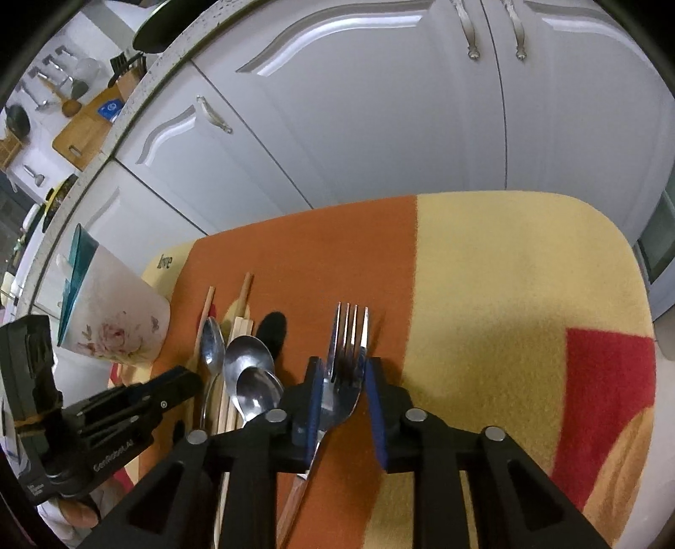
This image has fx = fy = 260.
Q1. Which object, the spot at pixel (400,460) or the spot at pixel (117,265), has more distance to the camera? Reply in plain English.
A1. My answer is the spot at pixel (117,265).

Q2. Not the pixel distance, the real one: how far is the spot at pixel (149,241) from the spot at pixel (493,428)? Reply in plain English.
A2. Roughly 34.4 inches in a straight line.

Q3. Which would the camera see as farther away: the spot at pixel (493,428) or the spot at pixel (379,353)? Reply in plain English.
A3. That would be the spot at pixel (379,353).

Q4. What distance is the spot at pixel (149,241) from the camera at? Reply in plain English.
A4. It's 24.7 inches away.

